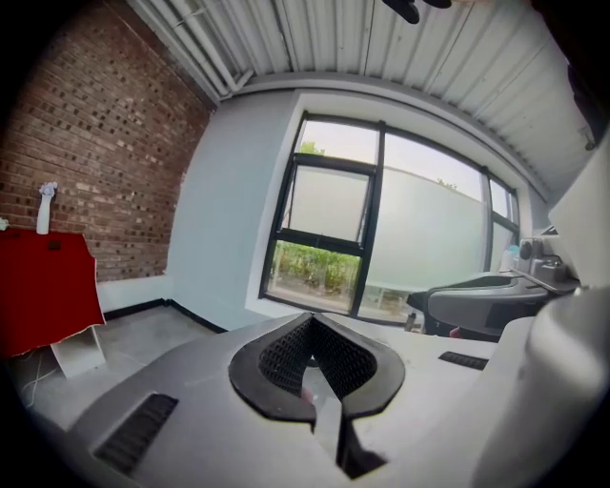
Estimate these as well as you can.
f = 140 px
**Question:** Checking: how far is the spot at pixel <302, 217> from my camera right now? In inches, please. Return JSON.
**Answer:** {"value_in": 54.0}

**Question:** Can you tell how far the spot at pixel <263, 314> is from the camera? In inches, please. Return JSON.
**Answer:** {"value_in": 41.3}

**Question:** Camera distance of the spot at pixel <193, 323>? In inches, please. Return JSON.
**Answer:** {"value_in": 42.5}

